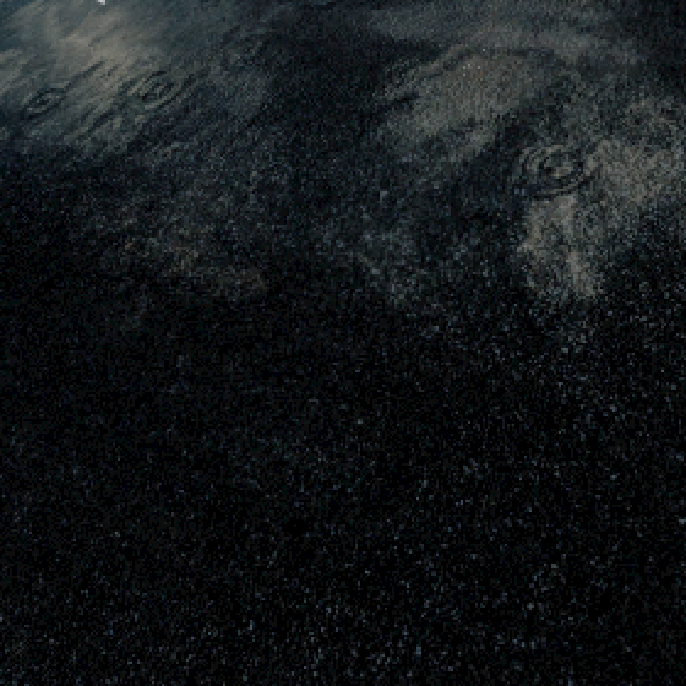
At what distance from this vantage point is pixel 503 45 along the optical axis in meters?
2.66

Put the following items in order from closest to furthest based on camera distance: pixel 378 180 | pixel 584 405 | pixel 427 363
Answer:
pixel 584 405 → pixel 427 363 → pixel 378 180

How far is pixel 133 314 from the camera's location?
2.50m

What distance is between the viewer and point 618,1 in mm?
2579

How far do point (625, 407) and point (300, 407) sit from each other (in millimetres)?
790

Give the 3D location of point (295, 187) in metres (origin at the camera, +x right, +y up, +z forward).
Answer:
(-0.16, 0.53, 2.59)

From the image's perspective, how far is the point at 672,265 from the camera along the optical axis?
1923 mm

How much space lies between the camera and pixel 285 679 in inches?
67.7

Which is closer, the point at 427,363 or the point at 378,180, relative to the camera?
the point at 427,363

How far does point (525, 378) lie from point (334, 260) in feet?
2.33

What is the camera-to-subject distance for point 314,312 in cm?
224

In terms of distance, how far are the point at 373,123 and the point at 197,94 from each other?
3.07 ft

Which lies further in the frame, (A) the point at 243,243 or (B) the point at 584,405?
(A) the point at 243,243

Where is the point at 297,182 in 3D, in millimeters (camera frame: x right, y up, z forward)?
(-153, 552, 2603)

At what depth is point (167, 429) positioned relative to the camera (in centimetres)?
219

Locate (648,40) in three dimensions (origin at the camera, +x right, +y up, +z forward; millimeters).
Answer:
(998, 988, 2411)

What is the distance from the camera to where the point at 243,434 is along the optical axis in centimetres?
209

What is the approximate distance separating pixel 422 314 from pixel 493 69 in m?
1.04

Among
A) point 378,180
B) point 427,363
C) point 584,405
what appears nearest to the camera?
point 584,405

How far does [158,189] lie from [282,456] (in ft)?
4.29

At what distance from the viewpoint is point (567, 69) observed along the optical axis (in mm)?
2465

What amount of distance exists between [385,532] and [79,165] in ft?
6.93
